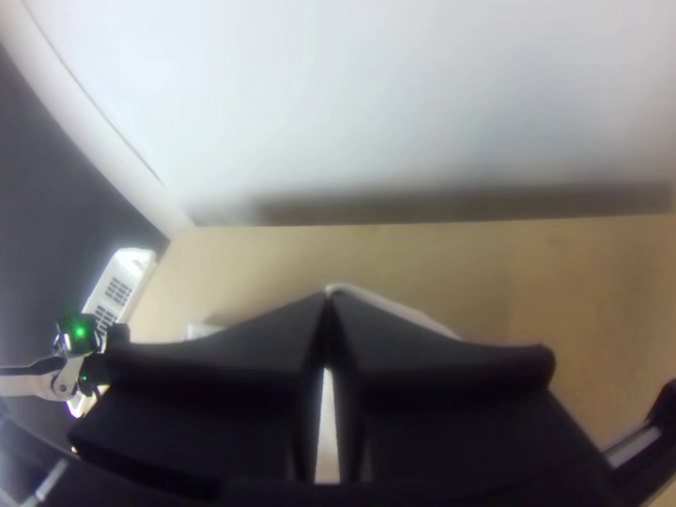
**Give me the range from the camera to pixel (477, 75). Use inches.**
16.8 in.

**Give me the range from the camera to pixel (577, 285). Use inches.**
12.7 in.

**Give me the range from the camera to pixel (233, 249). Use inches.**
26.6 in.

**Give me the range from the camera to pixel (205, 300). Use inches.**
24.3 in.

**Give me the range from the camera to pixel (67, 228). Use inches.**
49.1 in.

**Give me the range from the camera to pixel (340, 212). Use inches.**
35.1 in.

